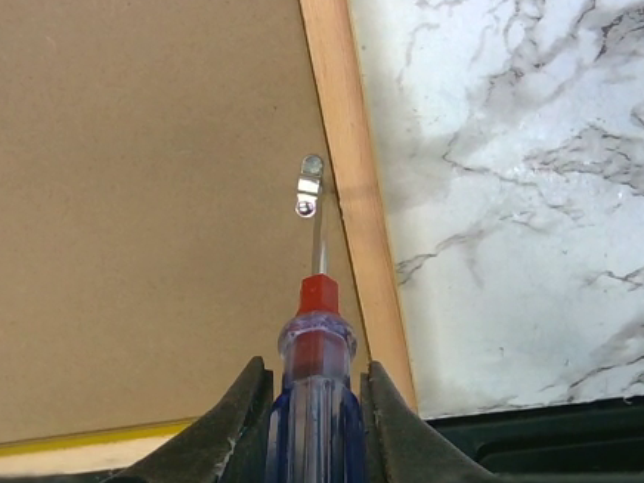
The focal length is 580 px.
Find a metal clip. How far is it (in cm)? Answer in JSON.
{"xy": [312, 164], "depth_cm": 21.6}
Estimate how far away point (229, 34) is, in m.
0.199
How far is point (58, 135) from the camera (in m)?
0.216
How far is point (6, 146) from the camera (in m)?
0.218
